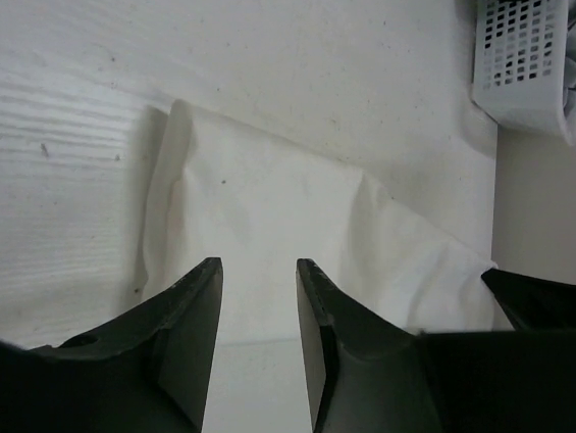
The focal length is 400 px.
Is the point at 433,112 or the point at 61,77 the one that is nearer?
the point at 61,77

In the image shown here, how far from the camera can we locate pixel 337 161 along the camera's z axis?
285mm

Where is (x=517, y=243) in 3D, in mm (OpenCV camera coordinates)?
(391, 46, 690)

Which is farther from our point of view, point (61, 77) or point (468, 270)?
point (468, 270)

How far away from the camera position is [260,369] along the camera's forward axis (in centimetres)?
25.2

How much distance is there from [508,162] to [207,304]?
0.717 meters

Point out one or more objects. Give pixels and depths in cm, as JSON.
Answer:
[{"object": "white fabric", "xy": [277, 208], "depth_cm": 23.3}]

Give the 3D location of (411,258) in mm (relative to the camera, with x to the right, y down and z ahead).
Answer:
(96, 33, 315)

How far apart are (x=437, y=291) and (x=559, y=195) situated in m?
0.451

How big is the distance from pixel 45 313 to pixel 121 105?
0.306 feet

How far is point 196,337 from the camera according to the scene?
10.6cm

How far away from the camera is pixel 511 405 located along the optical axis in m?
0.031

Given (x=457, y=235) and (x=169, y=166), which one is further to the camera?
(x=457, y=235)

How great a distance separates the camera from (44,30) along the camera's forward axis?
149 millimetres

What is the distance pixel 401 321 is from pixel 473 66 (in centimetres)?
40.8

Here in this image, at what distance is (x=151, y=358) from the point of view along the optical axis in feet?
0.224

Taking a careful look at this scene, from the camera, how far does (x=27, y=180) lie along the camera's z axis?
146mm

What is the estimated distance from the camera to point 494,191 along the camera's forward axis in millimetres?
712
